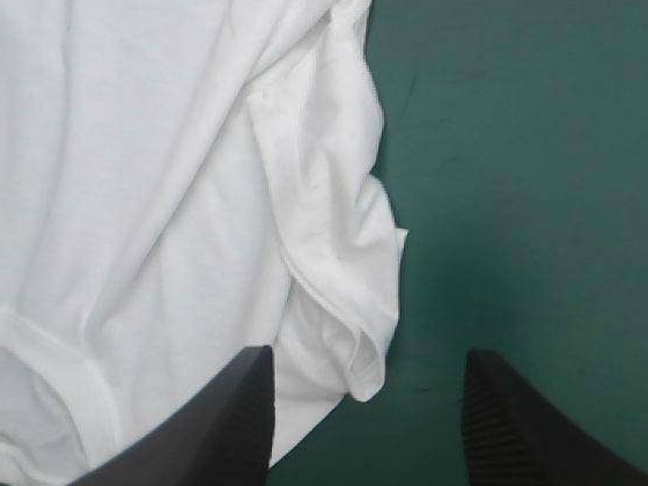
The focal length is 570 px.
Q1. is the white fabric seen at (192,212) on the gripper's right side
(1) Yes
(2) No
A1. (2)

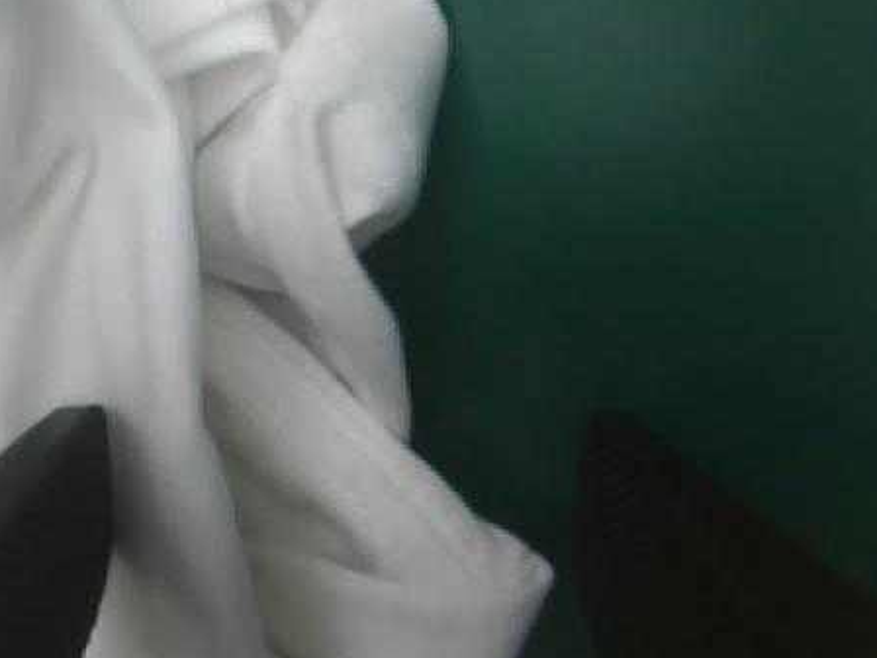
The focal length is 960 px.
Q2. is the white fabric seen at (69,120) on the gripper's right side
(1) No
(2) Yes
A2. (1)

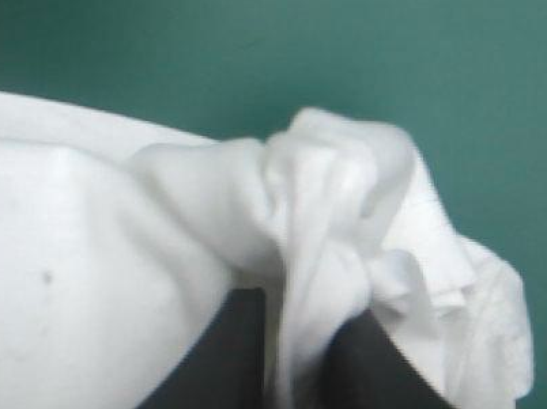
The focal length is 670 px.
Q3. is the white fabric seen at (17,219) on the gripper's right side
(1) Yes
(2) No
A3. (2)

